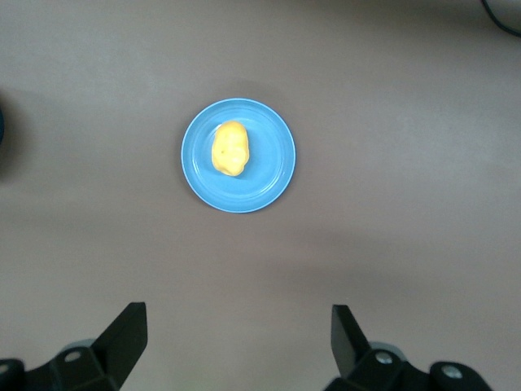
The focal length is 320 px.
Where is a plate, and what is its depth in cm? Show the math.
Location: (273, 184)
Opposite edges: (238, 98), (238, 213)
Size in pixels = 213 − 98 = 115 px
Real size ≈ 20.0 cm
Distance from the camera = focal length × real size / size in pixels = 320 × 20.0 / 115 = 55.7 cm
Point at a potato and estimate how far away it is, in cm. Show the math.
Location: (230, 148)
Opposite edges: (230, 120), (230, 175)
Size in pixels = 175 − 120 = 55 px
Real size ≈ 9.0 cm
Distance from the camera = focal length × real size / size in pixels = 320 × 9.0 / 55 = 52.4 cm
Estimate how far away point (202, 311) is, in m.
0.60
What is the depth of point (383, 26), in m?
0.55
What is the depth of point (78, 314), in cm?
58.8
